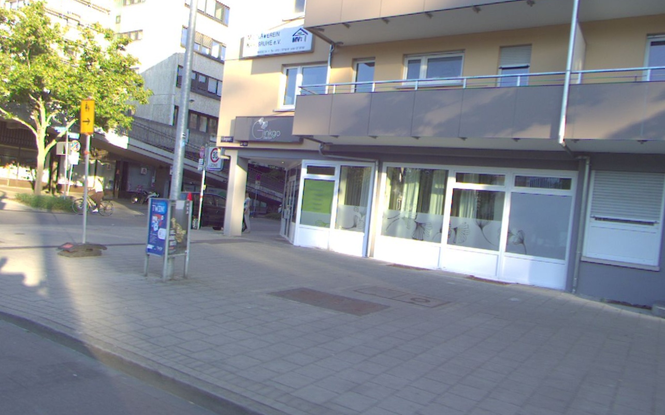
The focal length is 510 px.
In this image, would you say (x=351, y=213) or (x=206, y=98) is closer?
(x=351, y=213)

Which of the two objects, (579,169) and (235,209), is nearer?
(579,169)

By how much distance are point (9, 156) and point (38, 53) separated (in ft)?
69.3

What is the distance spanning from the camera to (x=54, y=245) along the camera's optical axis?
11313 mm

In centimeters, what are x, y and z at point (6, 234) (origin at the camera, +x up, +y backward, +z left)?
(-64, -1274, 802)

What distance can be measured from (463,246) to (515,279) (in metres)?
1.45

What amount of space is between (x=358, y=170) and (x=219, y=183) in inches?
1184

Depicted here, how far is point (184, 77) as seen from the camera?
8365 millimetres

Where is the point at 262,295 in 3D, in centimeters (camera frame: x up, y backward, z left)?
(-127, -761, 104)

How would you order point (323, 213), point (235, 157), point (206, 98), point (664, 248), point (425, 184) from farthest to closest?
point (206, 98) > point (235, 157) > point (323, 213) > point (425, 184) > point (664, 248)

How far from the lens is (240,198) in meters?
17.4

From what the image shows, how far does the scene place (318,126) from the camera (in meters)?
13.2

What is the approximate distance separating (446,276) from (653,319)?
4307mm

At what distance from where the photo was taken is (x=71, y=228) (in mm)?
16137

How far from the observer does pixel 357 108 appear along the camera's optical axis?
1258 centimetres

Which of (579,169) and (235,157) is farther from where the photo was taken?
(235,157)

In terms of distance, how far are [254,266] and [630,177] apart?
26.5 ft

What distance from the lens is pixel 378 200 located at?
14.1 m

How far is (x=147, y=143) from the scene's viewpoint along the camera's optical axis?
41.7 meters

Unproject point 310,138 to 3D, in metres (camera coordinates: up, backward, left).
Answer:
(1.77, -13.73, 0.58)

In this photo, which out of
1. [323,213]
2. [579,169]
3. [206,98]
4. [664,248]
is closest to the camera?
[664,248]

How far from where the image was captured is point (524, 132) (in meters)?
10.2

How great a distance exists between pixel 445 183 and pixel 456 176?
1.98ft
